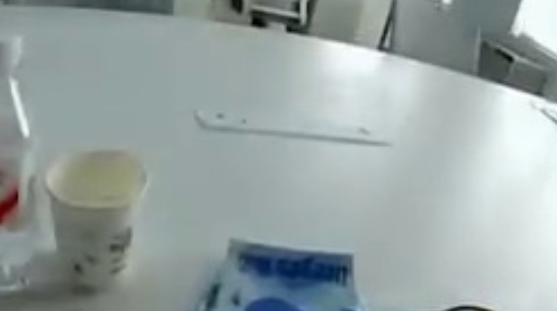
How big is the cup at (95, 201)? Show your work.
Actual size ≈ 9.4 cm
Edges: (95, 152), (95, 287)
Size in the image = 287 - 152 = 135 px
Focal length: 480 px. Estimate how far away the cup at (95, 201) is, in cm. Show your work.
Depth = focal length × actual size / size in the image = 480 × 9.4 / 135 = 33.4 cm
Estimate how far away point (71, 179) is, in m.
0.308
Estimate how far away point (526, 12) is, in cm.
237.0
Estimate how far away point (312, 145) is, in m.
0.603
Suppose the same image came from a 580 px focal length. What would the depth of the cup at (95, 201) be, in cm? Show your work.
Depth = focal length × actual size / size in the image = 580 × 9.4 / 135 = 40.4 cm
